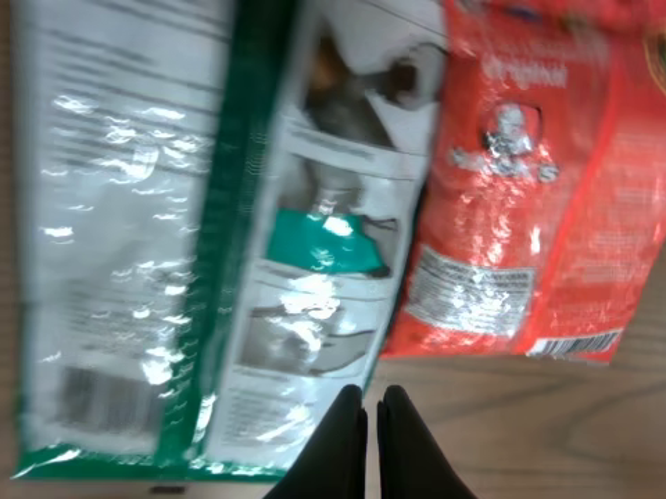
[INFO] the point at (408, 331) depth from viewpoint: 0.179 metres
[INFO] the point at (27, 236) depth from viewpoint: 0.155 metres
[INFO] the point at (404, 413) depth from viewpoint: 0.076 metres
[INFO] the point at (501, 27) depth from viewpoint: 0.123 metres
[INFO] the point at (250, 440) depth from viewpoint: 0.199 metres
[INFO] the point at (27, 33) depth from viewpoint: 0.128 metres
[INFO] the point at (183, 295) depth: 0.165 metres
